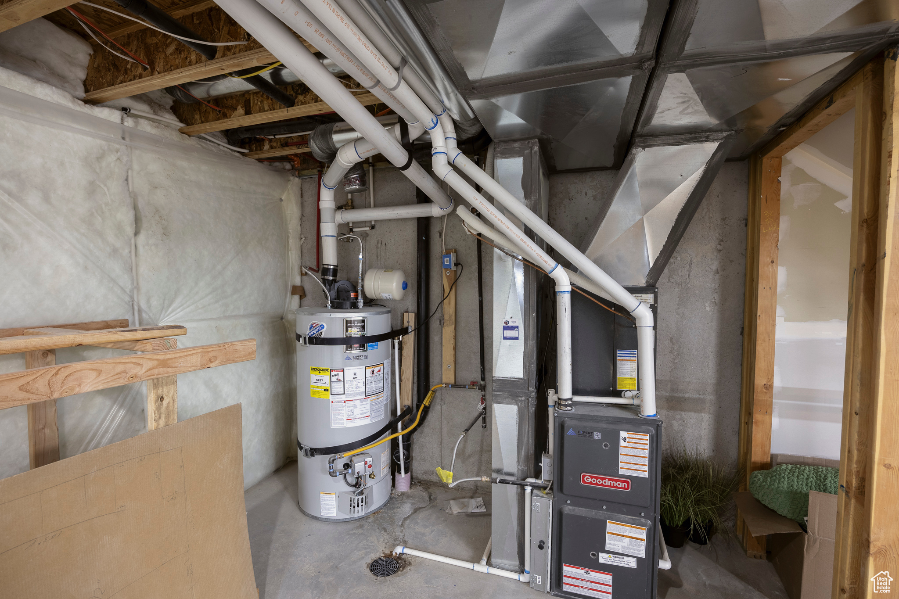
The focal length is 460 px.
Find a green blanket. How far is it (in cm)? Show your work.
Position in the image: (792, 488)
Edges: (751, 492), (839, 481)
Size in pixels = √((839 - 751)² + (492 - 481)²) = 89 px
Actual size ≈ 34.2 cm
Distance from the camera = focal length · actual size / size in pixels = 460 · 34.2 / 89 = 176.8 cm
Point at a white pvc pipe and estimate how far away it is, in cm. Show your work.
Position in the image: (584, 267)
Edges: (451, 141), (653, 416)
Size in pixels = √((653 - 451)² + (416 - 141)²) = 341 px
Actual size ≈ 123.0 cm
Distance from the camera = focal length · actual size / size in pixels = 460 · 123.0 / 341 = 165.9 cm
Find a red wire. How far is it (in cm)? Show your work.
Position in the image: (106, 36)
Edges: (66, 6), (148, 66)
Size in pixels = √((148 - 66)² + (66 - 6)²) = 102 px
Actual size ≈ 33.9 cm
Distance from the camera = focal length · actual size / size in pixels = 460 · 33.9 / 102 = 152.9 cm
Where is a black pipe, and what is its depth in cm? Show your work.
Position in the image: (422, 302)
Edges: (417, 410), (422, 192)
Size in pixels = √((422 - 417)² + (410 - 192)²) = 218 px
Actual size ≈ 116.8 cm
Distance from the camera = focal length · actual size / size in pixels = 460 · 116.8 / 218 = 246.5 cm
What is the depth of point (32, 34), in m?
1.62
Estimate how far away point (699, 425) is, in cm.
213.7
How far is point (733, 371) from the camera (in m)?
2.10
